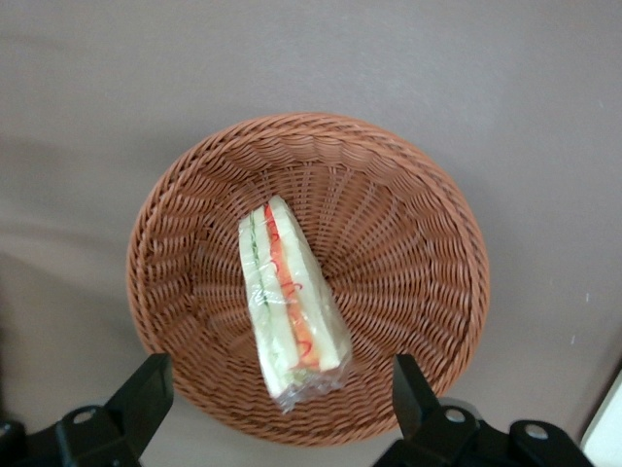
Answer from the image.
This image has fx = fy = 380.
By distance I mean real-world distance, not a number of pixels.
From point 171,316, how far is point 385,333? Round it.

20 cm.

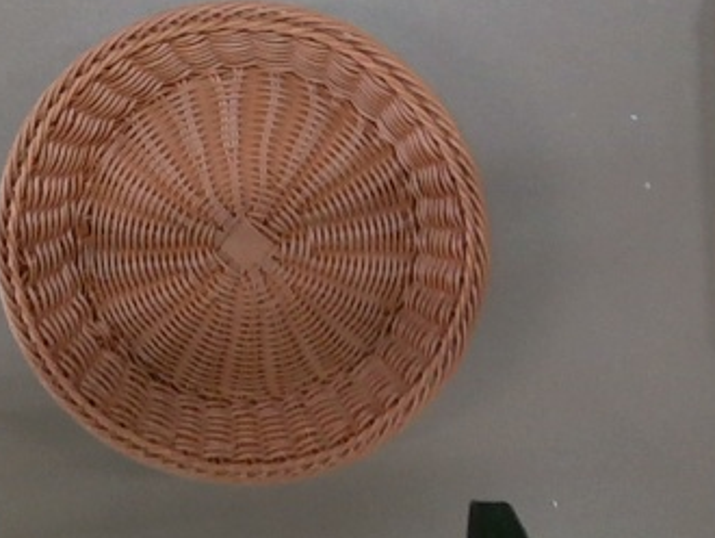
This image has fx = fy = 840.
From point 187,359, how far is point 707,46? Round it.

39 cm.

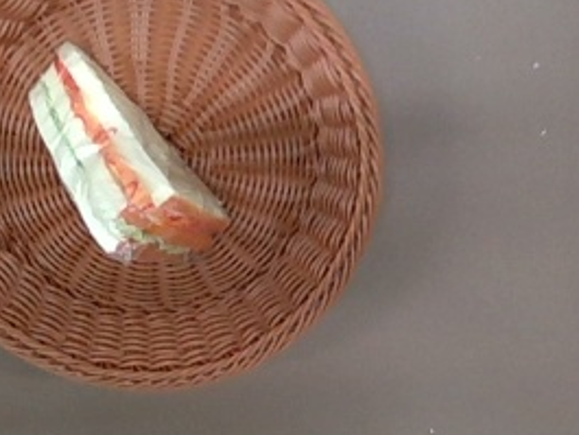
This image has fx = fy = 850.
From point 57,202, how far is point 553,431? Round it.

40 cm.

